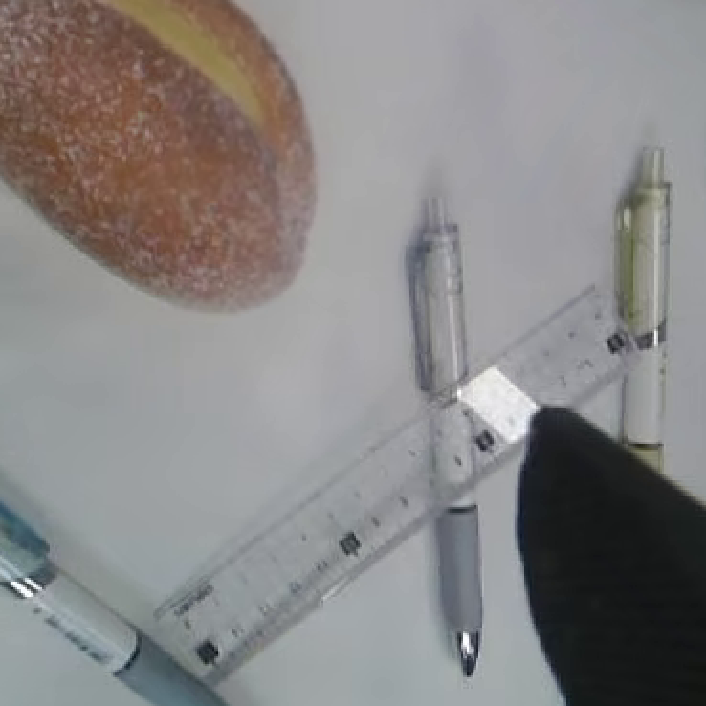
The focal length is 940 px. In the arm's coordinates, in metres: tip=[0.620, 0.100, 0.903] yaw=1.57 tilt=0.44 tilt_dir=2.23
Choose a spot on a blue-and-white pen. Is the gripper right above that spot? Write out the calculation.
Blue-and-white pen: at (69, 613)
Spot straight below the gripper: (65, 300)
Error right in the image ≈ -0.001 m
Error up in the image ≈ -0.078 m
Image right, in the arm's axes = (cos(yaw), sin(yaw)) = (cos(1.57), sin(1.57)) = (0.001, 1.000)
Image up, in the arm's axes = (-sin(yaw), cos(yaw)) = (-1.000, 0.001)
Move = error right × image right + error up × image up = -0.001 × (0.001, 1.000) + (-0.078) × (-1.000, 0.001) = (0.078, -0.001) m
Target = tip + move = (0.620, 0.100) + (0.078, -0.001) = (0.698, 0.099) m
Length of the move = √(0.078² + (-0.001)²) = 0.078 m
Lined up (within 0.02 m)? 0.078 ≥ 0.02, so no
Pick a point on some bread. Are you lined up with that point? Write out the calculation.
Bread: at (104, 108)
Spot straight below the gripper: (65, 300)
Error right in the image ≈ -0.003 m
Error up in the image ≈ 0.048 m
Image right, in the arm's axes = (cos(yaw), sin(yaw)) = (cos(1.57), sin(1.57)) = (0.001, 1.000)
Image up, in the arm's axes = (-sin(yaw), cos(yaw)) = (-1.000, 0.001)
Move = error right × image right + error up × image up = -0.003 × (0.001, 1.000) + 0.048 × (-1.000, 0.001) = (-0.048, -0.003) m
Target = tip + move = (0.620, 0.100) + (-0.048, -0.003) = (0.572, 0.097) m
Length of the move = √((-0.048)² + (-0.003)²) = 0.048 m
Lined up (within 0.02 m)? 0.048 ≥ 0.02, so no
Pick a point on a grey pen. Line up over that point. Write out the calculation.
Grey pen: at (446, 433)
Spot straight below the gripper: (65, 300)
Error right in the image ≈ 0.111 m
Error up in the image ≈ -0.044 m
Image right, in the arm's axes = (cos(yaw), sin(yaw)) = (cos(1.57), sin(1.57)) = (0.001, 1.000)
Image up, in the arm's axes = (-sin(yaw), cos(yaw)) = (-1.000, 0.001)
Move = error right × image right + error up × image up = 0.111 × (0.001, 1.000) + (-0.044) × (-1.000, 0.001) = (0.044, 0.111) m
Target = tip + move = (0.620, 0.100) + (0.044, 0.111) = (0.664, 0.211) m
Length of the move = √(0.044² + 0.111²) = 0.119 m
Lined up before moving (within 0.02 m)? 0.119 ≥ 0.02, so no
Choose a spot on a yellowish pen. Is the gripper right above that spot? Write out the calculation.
Yellowish pen: at (643, 299)
Spot straight below the gripper: (65, 300)
Error right in the image ≈ 0.180 m
Error up in the image ≈ -0.007 m
Image right, in the arm's axes = (cos(yaw), sin(yaw)) = (cos(1.57), sin(1.57)) = (0.001, 1.000)
Image up, in the arm's axes = (-sin(yaw), cos(yaw)) = (-1.000, 0.001)
Move = error right × image right + error up × image up = 0.180 × (0.001, 1.000) + (-0.007) × (-1.000, 0.001) = (0.007, 0.180) m
Target = tip + move = (0.620, 0.100) + (0.007, 0.180) = (0.627, 0.280) m
Length of the move = √(0.007² + 0.180²) = 0.180 m
Lined up (within 0.02 m)? 0.180 ≥ 0.02, so no
